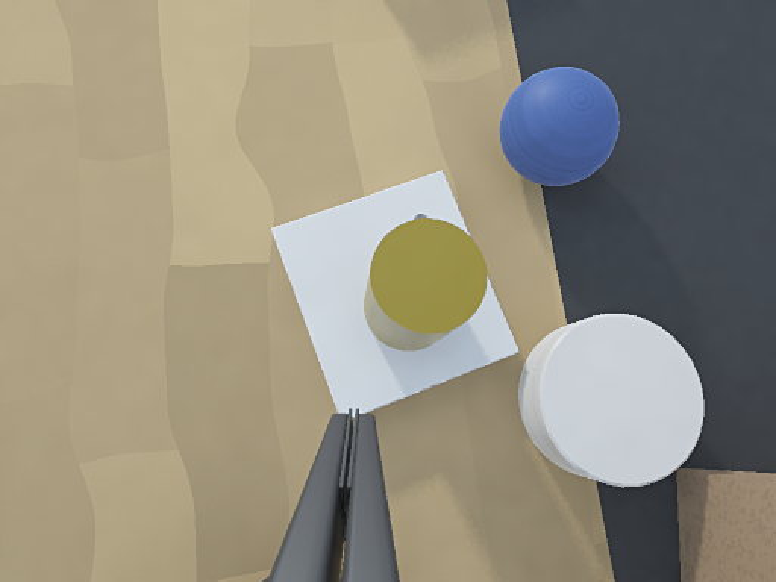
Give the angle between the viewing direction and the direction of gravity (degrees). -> 12
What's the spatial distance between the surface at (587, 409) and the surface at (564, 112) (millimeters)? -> 93
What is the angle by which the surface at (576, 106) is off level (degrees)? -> 9
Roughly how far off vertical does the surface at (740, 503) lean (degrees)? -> 0
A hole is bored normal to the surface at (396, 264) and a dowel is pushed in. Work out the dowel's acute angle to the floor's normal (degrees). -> 0
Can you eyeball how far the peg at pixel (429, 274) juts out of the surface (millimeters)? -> 47
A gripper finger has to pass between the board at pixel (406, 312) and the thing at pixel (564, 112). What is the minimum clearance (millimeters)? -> 22
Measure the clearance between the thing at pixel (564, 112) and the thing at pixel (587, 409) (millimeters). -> 47
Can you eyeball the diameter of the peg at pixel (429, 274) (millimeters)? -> 30
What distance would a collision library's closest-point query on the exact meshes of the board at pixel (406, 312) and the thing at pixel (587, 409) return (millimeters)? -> 6
